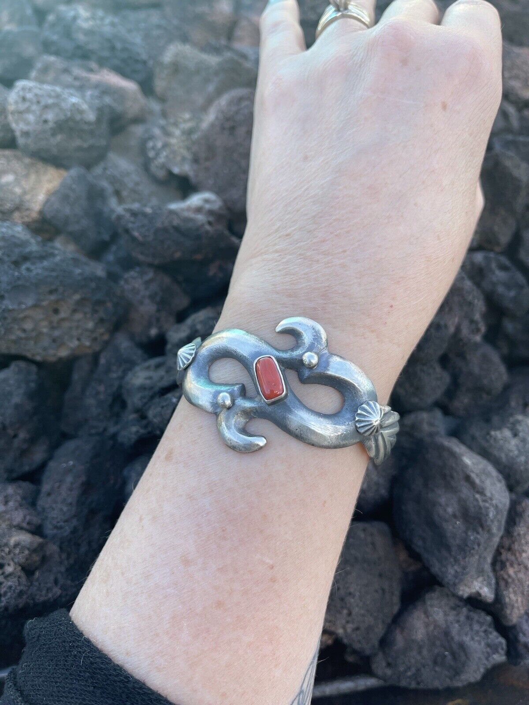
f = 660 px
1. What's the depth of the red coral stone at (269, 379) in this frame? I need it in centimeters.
19.5 centimeters.
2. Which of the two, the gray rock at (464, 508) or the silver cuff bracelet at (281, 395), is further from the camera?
The gray rock.
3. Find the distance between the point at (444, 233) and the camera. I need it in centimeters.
22.4 centimeters.
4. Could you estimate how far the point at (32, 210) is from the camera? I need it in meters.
0.319 meters.
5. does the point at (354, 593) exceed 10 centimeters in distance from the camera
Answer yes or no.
Yes.
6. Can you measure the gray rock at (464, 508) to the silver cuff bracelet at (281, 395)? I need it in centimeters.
10.8 centimeters.
